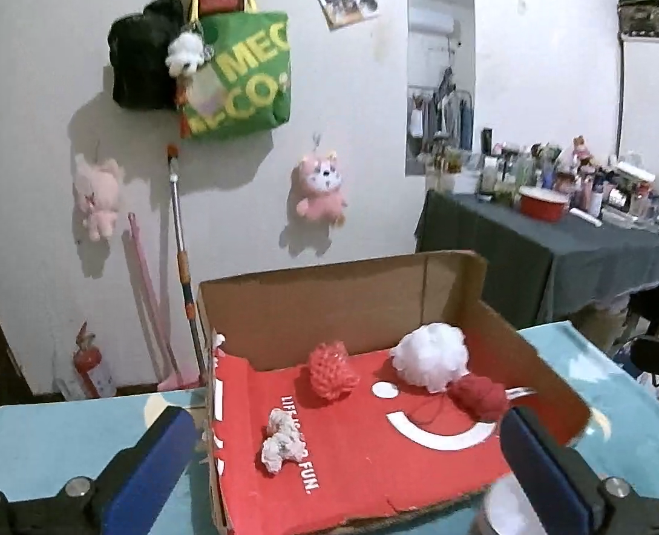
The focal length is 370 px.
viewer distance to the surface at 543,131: 55.0 in.
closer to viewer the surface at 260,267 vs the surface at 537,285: The surface at 537,285.
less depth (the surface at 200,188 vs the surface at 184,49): The surface at 184,49.
